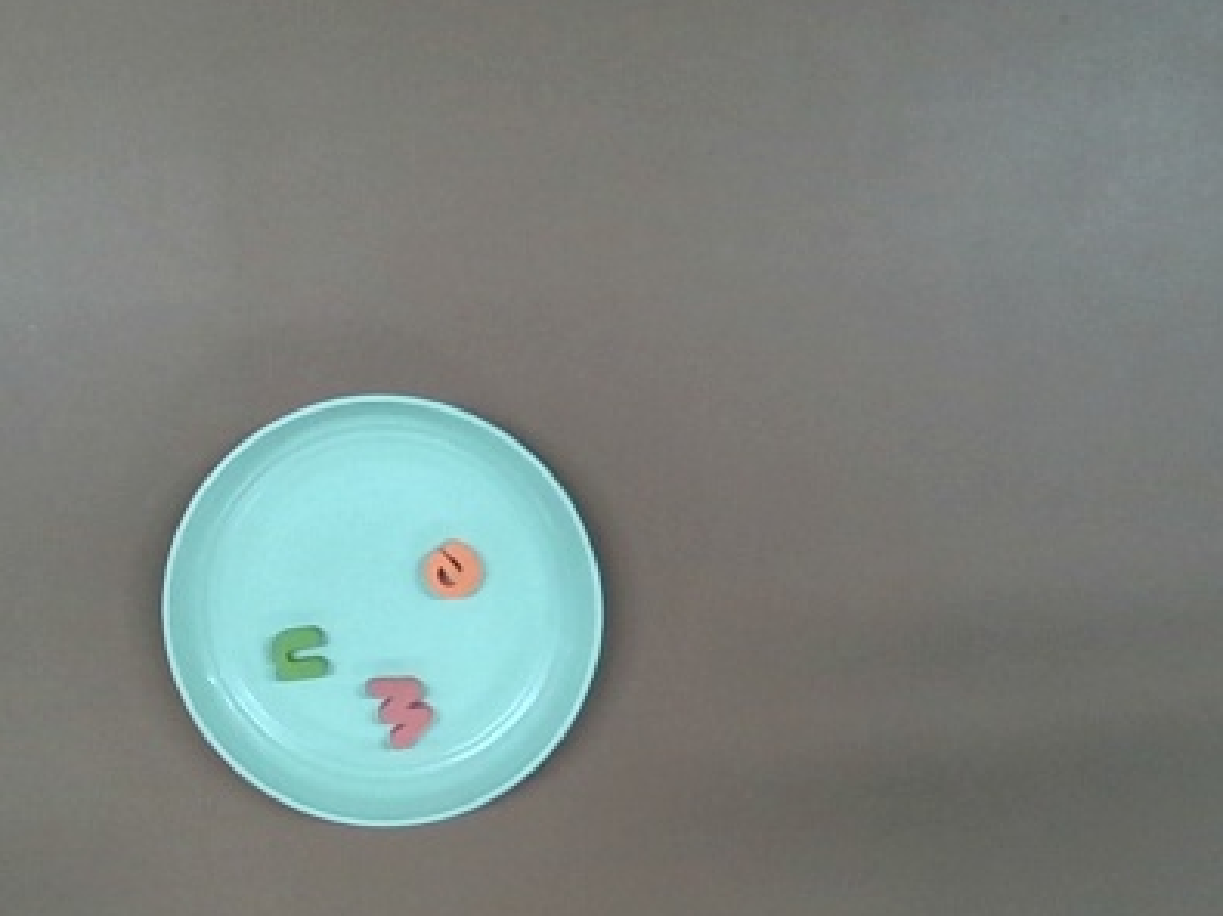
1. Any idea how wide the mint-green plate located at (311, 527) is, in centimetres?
approx. 19.9 cm
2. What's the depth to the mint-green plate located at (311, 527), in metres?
approx. 0.558 m
